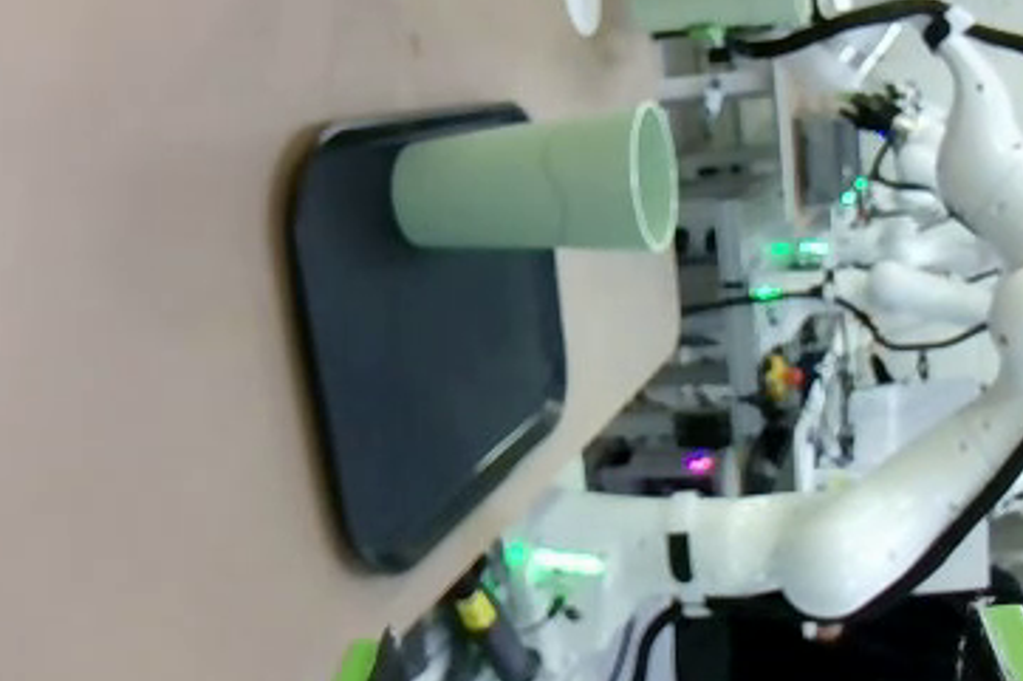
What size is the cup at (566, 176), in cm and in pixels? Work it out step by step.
Real size ≈ 17.5 cm
Endpoints: (394, 176), (676, 176)
Size in pixels = 676 − 394 = 282 px
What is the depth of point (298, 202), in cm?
52.0
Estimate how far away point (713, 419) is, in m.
2.541
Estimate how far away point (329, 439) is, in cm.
53.7
